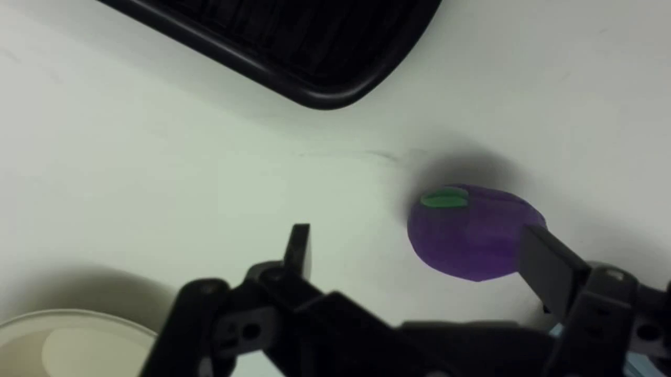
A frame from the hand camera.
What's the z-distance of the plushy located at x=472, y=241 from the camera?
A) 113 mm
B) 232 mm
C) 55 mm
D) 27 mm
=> B
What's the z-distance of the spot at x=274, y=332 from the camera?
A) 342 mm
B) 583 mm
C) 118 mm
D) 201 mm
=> C
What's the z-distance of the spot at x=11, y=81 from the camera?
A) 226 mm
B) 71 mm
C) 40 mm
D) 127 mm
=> A
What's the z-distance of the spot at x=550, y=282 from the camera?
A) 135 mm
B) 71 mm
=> A
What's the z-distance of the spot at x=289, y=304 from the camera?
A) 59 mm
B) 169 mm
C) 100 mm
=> C
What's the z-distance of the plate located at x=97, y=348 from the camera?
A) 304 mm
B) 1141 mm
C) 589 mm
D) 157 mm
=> A
